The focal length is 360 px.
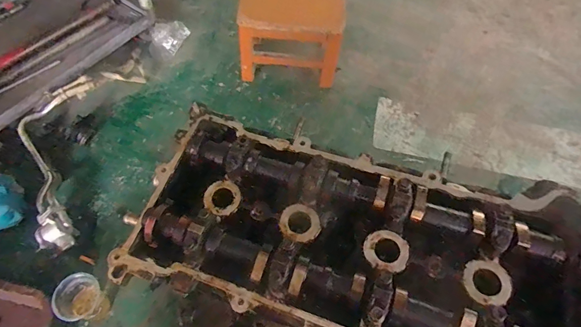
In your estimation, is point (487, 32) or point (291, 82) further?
point (487, 32)

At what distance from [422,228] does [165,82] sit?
101.2 centimetres

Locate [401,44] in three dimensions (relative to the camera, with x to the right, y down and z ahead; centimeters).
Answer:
(38.9, -42.3, 132.7)

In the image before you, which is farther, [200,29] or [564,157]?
[200,29]

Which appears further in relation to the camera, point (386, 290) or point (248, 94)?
point (248, 94)

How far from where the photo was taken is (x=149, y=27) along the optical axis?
1174mm

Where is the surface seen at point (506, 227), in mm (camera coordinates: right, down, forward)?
(191, 58, 336)

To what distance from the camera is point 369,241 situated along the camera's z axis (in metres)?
0.356

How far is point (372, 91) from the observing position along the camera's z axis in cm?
120.4

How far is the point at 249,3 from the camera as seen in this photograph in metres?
1.043

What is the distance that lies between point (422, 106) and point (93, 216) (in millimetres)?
1030

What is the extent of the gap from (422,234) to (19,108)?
40.85 inches

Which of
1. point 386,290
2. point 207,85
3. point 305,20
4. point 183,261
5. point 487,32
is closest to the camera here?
point 386,290

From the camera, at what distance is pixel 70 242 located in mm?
820

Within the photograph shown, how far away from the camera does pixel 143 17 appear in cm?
114.7

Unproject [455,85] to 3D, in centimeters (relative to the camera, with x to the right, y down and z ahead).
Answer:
(54.4, -26.1, 125.4)

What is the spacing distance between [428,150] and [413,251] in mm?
810

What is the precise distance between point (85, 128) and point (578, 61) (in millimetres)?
1613

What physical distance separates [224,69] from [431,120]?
2.250ft

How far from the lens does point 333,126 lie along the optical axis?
109.3cm

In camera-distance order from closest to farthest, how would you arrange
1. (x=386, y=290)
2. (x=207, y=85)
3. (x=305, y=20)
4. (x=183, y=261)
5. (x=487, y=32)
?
(x=386, y=290) < (x=183, y=261) < (x=305, y=20) < (x=207, y=85) < (x=487, y=32)

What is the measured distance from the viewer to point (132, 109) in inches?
42.29

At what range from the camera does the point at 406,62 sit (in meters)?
1.295
